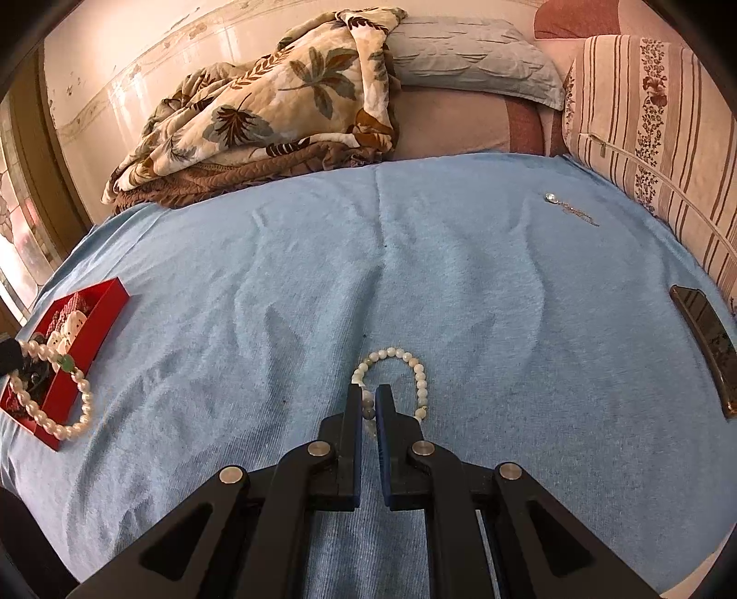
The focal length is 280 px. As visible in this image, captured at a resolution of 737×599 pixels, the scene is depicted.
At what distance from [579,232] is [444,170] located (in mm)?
242

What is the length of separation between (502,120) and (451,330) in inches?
21.03

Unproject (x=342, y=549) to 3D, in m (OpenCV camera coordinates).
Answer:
(-0.010, 0.107, 0.098)

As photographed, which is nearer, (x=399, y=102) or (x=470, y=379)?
(x=470, y=379)

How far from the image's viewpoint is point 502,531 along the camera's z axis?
1.70 inches

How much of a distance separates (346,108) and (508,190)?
32.8 cm

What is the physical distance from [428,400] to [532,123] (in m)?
0.634

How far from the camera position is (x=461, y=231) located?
0.868ft

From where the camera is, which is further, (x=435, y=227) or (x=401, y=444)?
(x=435, y=227)

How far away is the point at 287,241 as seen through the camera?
0.300 m

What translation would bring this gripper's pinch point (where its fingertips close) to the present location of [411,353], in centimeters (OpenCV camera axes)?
(2.9, -1.4, 4.7)

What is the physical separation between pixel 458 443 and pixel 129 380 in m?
0.265

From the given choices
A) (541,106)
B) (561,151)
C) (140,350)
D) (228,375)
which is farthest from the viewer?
(561,151)

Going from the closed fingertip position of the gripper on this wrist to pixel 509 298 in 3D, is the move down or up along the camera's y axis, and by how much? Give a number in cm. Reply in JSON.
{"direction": "up", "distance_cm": 5.1}

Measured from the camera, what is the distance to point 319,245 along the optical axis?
0.930 feet

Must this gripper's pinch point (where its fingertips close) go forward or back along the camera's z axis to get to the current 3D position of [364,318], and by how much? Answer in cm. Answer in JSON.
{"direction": "forward", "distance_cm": 7.4}

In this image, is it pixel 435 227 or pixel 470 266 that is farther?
pixel 435 227

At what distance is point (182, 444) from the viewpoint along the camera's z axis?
14.3cm

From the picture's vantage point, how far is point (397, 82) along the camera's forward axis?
36.2 cm

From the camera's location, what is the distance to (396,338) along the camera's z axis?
0.186 metres

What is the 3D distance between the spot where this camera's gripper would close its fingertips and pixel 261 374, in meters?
0.086

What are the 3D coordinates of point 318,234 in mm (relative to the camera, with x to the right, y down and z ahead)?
(-50, -92, 300)

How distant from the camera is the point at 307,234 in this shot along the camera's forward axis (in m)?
0.304

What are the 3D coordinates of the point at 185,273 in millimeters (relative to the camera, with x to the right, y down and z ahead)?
(-219, -55, 294)

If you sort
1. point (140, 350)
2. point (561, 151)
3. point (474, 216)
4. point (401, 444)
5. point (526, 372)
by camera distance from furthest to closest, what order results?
point (561, 151) → point (474, 216) → point (140, 350) → point (526, 372) → point (401, 444)

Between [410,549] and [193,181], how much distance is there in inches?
26.91

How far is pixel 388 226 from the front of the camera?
0.290 metres
